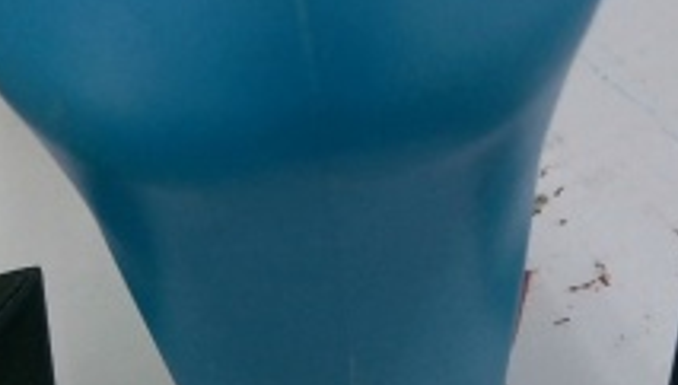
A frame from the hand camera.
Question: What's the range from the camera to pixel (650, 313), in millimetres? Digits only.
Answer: 206

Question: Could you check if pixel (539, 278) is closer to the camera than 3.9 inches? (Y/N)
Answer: N

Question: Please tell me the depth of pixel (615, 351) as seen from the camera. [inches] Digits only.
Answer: 7.8

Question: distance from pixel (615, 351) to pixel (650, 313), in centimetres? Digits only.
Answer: 1.8

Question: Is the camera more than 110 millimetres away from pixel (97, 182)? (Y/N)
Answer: N

